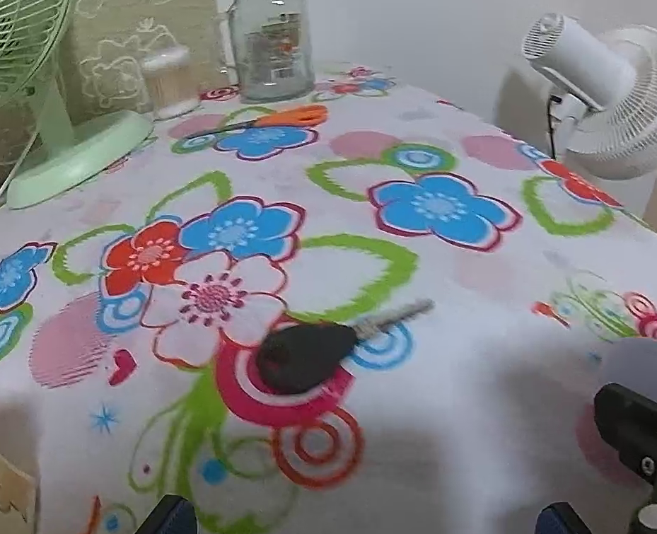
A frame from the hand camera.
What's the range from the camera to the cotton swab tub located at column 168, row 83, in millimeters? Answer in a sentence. The cotton swab tub located at column 168, row 83 sits 429 mm from the camera.
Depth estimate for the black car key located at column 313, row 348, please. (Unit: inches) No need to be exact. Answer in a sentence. The estimated depth of the black car key located at column 313, row 348 from the camera is 6 in.
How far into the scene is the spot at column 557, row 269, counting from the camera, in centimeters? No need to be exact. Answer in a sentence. The spot at column 557, row 269 has a depth from the camera of 19 cm.
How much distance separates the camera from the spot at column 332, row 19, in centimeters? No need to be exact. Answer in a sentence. The spot at column 332, row 19 lies at roughly 53 cm from the camera.
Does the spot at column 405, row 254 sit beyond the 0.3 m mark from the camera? no
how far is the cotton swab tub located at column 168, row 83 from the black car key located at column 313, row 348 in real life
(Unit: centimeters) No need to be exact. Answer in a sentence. From the black car key located at column 313, row 348 to the cotton swab tub located at column 168, row 83 it is 40 cm.
